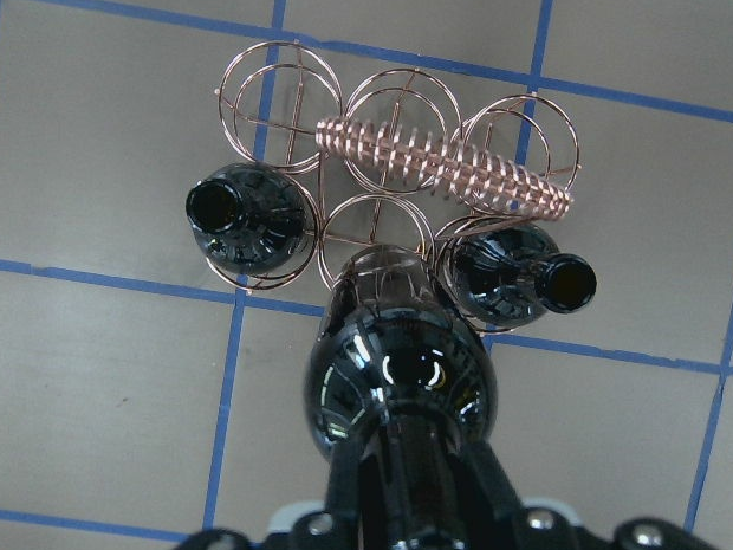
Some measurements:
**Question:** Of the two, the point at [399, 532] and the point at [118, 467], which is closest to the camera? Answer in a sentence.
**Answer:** The point at [399, 532] is closer.

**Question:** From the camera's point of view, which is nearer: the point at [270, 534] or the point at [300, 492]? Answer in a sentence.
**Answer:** The point at [270, 534] is nearer the lens.

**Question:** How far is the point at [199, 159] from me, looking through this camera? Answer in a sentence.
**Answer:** I'd say 49.2 cm.

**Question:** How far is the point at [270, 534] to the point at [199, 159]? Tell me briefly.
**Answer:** ~43.4 cm

